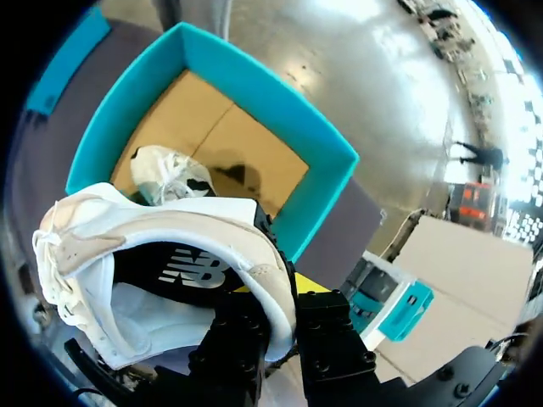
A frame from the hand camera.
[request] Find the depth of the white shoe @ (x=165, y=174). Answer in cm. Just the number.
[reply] 20.8
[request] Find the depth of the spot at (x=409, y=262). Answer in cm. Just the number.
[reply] 163.8
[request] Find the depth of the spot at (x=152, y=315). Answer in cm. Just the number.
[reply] 9.0
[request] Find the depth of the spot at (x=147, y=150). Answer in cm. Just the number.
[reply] 21.7
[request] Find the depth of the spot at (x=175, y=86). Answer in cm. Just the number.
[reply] 24.3
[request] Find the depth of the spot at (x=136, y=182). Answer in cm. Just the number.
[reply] 21.5
